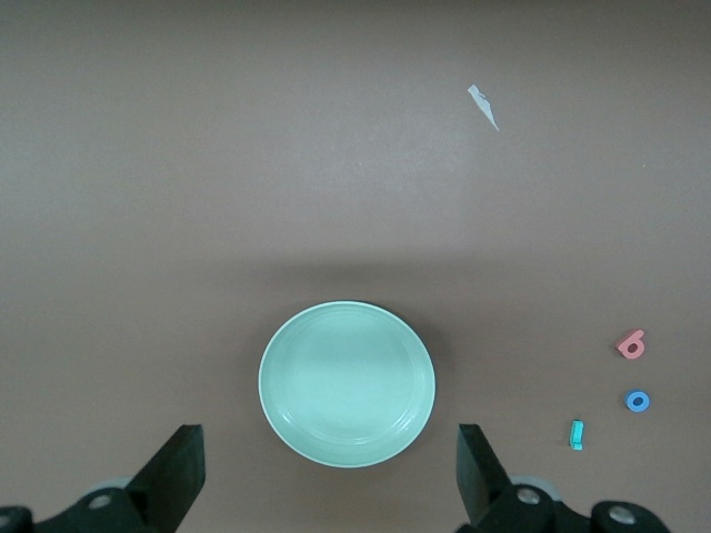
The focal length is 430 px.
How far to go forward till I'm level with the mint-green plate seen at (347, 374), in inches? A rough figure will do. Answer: 13
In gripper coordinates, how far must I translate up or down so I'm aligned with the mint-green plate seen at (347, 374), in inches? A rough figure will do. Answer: down by 3
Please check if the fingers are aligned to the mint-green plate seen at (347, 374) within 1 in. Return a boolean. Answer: false
